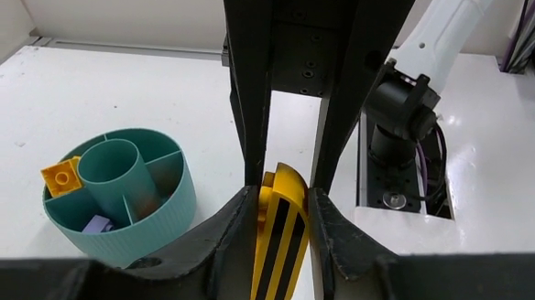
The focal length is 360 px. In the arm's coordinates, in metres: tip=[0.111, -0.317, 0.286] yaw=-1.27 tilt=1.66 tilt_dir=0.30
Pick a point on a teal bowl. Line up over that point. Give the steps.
Teal bowl: pixel (135, 176)
Going straight down, the gripper lands at: (281, 194)
Gap right in the picture ≈ -0.159 m
Gap up in the picture ≈ 0.148 m
Picture right, in the arm's axes = (cos(yaw), sin(yaw)) = (cos(-1.27), sin(-1.27)) = (0.296, -0.955)
Picture up, in the arm's axes = (-sin(yaw), cos(yaw)) = (0.955, 0.296)
Move = gap right · picture right + gap up · picture up = -0.159 · (0.296, -0.955) + 0.148 · (0.955, 0.296) = (0.094, 0.196) m
Target = tip + move = (0.111, -0.317) + (0.094, 0.196) = (0.205, -0.121) m
Length of the move = √(0.094² + 0.196²) = 0.217 m
Lined up before moving (within 0.02 m)? 0.217 ≥ 0.02, so no
